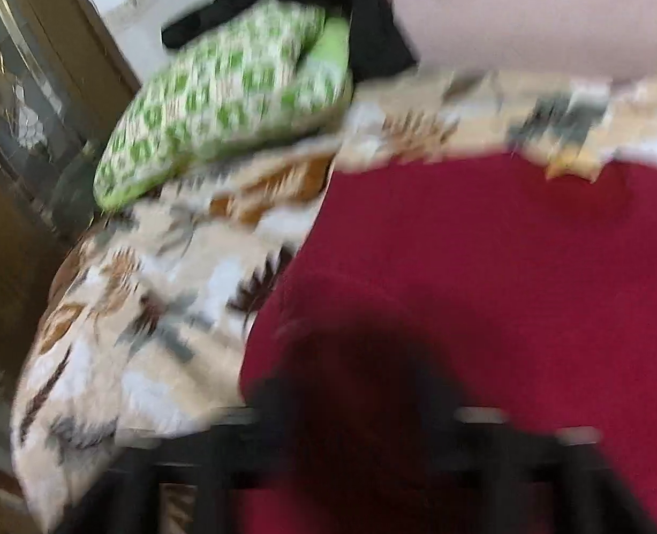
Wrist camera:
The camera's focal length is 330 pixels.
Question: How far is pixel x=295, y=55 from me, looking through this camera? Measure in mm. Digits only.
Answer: 352

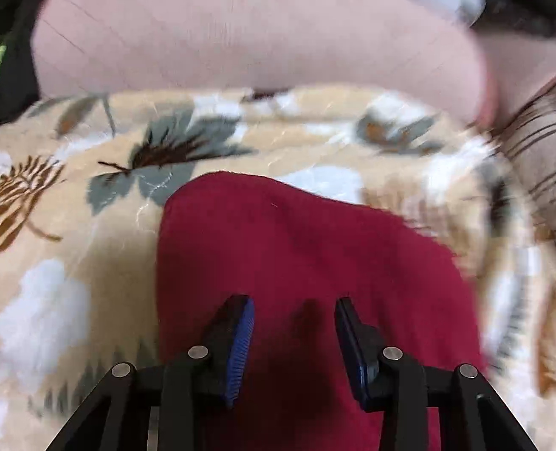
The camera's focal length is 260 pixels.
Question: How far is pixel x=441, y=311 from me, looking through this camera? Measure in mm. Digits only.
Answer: 134

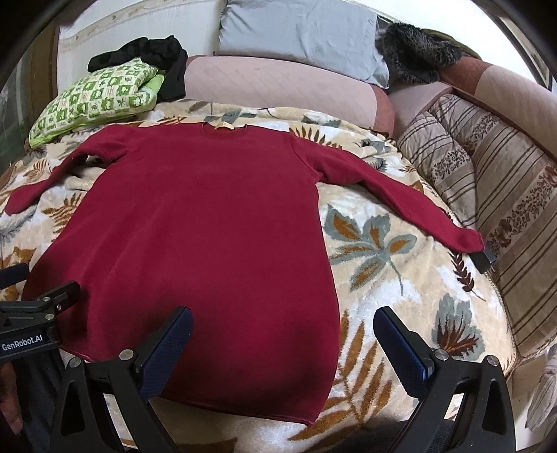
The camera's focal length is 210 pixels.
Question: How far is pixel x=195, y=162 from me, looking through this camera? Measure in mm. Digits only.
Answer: 311

